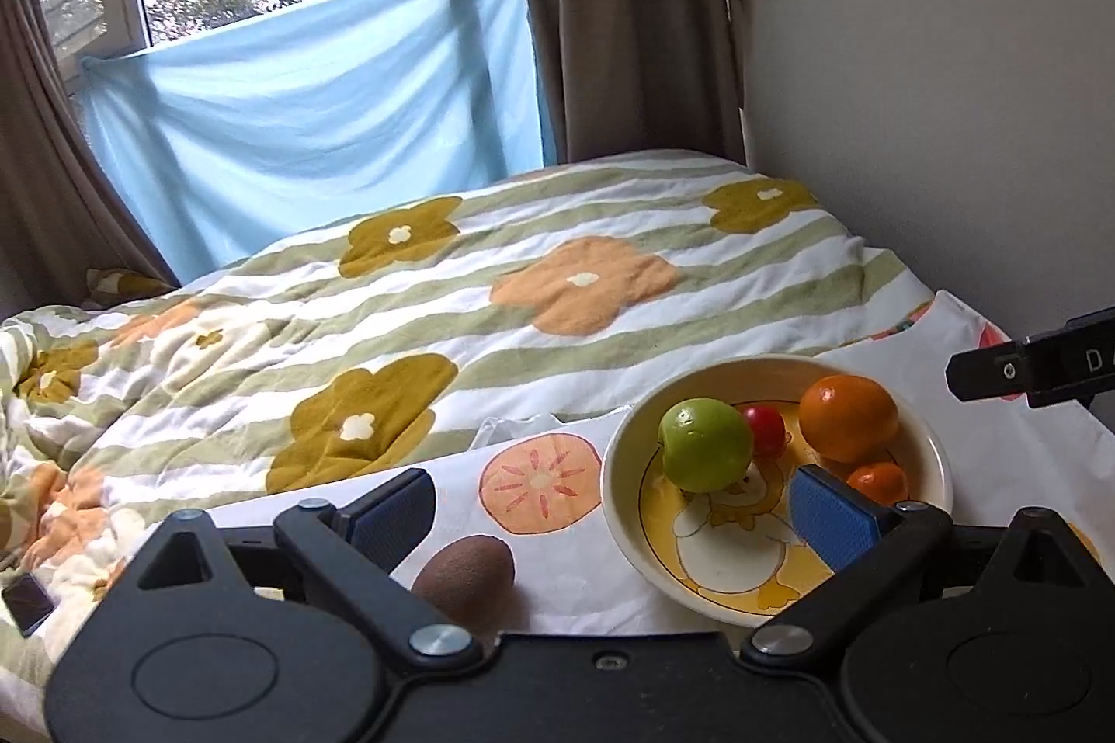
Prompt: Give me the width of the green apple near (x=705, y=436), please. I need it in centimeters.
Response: 5 cm.

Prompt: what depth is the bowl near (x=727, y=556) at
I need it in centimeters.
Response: 30 cm.

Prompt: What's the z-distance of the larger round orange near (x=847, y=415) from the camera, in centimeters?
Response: 32 cm.

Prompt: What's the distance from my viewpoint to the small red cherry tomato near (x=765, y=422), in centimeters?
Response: 35 cm.

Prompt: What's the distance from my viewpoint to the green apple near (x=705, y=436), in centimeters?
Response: 32 cm.

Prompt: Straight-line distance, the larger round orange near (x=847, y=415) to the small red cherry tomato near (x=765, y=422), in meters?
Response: 0.05 m.

